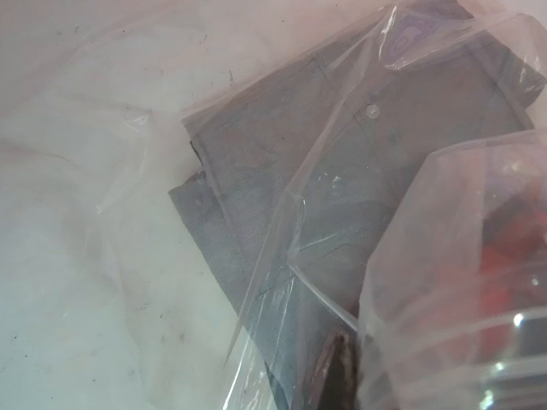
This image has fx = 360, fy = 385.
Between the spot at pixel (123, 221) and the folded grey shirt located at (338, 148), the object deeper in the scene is the spot at pixel (123, 221).
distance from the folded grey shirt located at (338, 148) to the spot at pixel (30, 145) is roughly 241 millimeters
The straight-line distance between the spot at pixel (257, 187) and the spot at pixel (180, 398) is 144 millimeters.
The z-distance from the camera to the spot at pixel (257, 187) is 274 millimeters.
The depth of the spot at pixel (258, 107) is 293 millimeters.
